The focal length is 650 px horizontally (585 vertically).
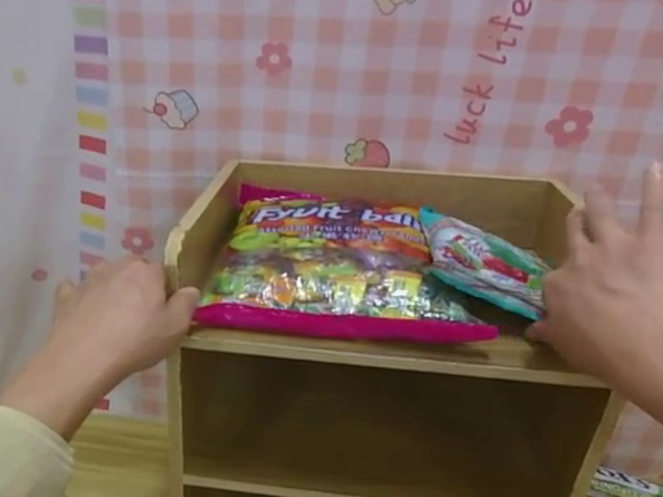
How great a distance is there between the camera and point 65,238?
28.43 inches

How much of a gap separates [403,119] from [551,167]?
151 millimetres

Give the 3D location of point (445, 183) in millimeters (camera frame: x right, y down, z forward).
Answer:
(109, -70, 663)

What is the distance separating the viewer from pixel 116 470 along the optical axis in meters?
0.71

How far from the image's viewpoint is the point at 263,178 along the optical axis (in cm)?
66.7

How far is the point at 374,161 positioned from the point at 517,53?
161 millimetres

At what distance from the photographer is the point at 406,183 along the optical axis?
66.7 cm

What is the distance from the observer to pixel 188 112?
648mm

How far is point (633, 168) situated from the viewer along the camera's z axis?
65.3 cm

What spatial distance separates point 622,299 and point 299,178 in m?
0.36

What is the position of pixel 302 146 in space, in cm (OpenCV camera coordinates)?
(-3.2, -11.4, 66.8)

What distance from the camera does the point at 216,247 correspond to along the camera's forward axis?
56.2 cm

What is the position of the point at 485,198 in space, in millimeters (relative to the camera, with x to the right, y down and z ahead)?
(149, -53, 673)

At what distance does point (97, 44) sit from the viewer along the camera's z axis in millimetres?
622

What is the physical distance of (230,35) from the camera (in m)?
0.62
